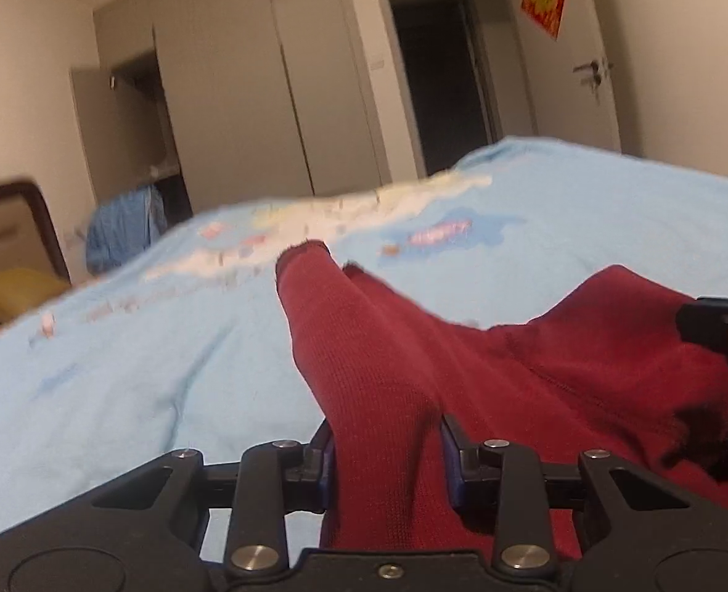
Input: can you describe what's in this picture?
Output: a black gripper is holding a dark red knit garment over a bed with a light blue patterned sheet, with a wardrobe and doors in the background.
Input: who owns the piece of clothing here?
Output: can't tell from the photo
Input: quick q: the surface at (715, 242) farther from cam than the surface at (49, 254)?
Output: no
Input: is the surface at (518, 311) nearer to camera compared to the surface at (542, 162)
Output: yes
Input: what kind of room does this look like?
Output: a bedroom
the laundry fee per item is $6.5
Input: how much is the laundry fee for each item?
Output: $6.5
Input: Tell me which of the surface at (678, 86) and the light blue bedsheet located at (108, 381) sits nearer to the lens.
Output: That's the light blue bedsheet located at (108, 381).
